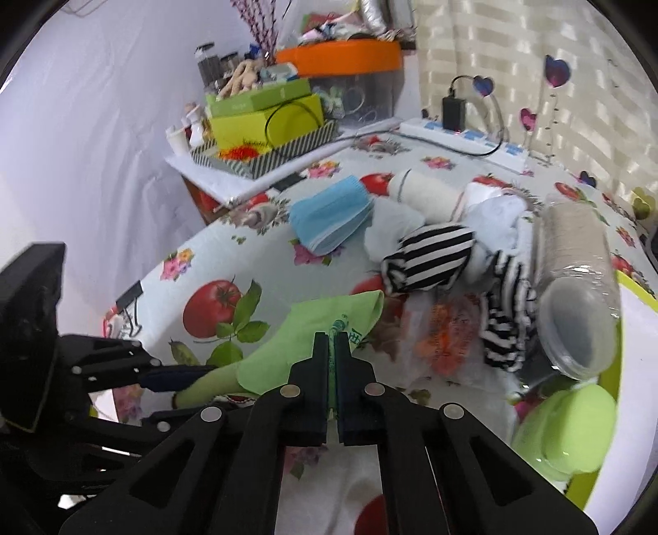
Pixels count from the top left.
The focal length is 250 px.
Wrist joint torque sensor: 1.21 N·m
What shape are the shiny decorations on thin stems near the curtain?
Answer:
Heart-shaped
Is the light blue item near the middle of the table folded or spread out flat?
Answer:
Folded up
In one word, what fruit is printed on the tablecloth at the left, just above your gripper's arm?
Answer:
Apple
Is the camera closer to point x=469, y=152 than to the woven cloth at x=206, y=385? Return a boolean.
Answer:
False
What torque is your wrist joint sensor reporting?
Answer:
1.21 N·m
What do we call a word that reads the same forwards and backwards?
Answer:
A word that reads the same in both directions is called a palindrome.
